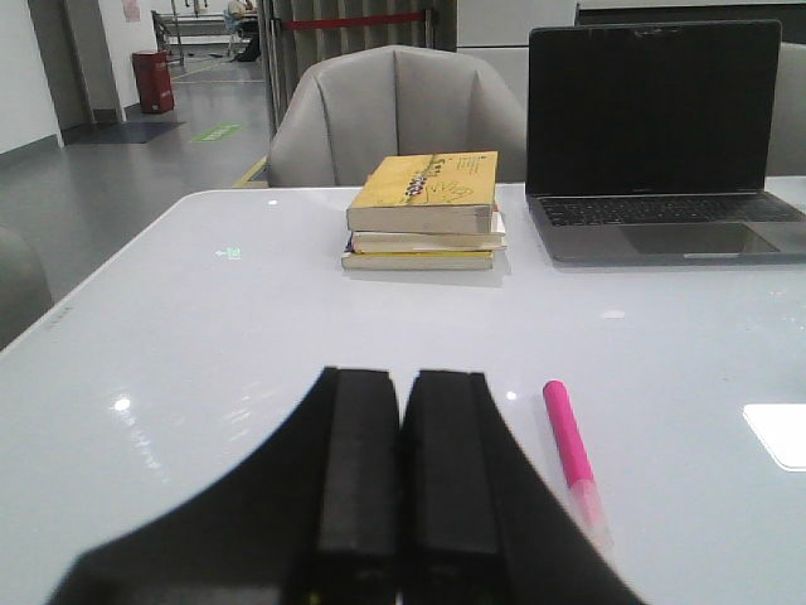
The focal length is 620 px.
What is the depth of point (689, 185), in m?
0.793
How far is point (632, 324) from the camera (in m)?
0.511
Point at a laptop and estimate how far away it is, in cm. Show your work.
Pixel: (650, 116)
Edges: (528, 145), (767, 141)
Apparent size = √((767 - 528)² + (145 - 141)²) = 239 px
Physical size ≈ 29.5 cm
Distance = focal length × physical size / apparent size = 620 × 29.5 / 239 = 76.5 cm
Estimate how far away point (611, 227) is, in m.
0.688
